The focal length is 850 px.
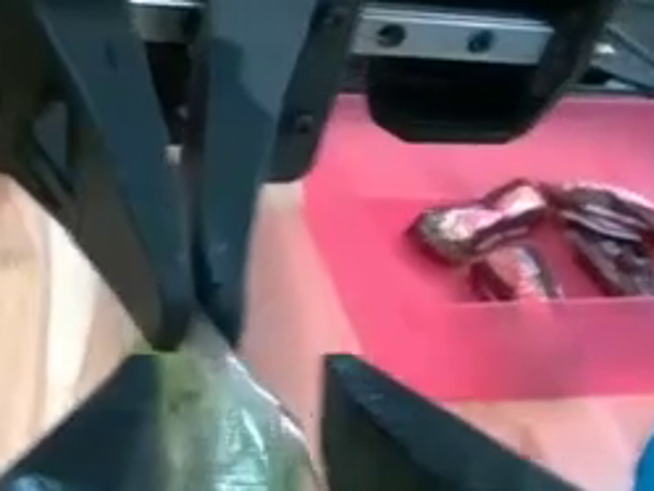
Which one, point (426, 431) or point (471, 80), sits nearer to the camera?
point (426, 431)

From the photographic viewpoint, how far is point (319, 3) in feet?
0.50

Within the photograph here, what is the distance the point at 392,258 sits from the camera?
0.50 m

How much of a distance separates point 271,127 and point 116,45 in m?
0.03

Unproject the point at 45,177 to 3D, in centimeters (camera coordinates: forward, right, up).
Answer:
(15.0, -5.1, 1.3)

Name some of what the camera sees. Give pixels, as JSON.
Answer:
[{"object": "small clear-green twist-wrapped candy", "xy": [232, 476]}]

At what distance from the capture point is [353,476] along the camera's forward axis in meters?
0.10

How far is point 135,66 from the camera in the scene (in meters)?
0.13

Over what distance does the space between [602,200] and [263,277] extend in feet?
0.69

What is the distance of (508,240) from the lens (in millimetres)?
515

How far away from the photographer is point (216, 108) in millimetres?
129

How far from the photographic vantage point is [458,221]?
0.50 m

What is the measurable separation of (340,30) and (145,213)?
62 millimetres

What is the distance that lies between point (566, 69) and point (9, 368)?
0.28 m

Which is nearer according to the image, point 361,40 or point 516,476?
point 516,476

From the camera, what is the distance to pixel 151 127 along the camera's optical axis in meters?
0.12

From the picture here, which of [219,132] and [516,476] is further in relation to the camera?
[219,132]

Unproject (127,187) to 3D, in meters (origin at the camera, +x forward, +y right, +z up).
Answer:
(0.115, -0.028, 0.008)
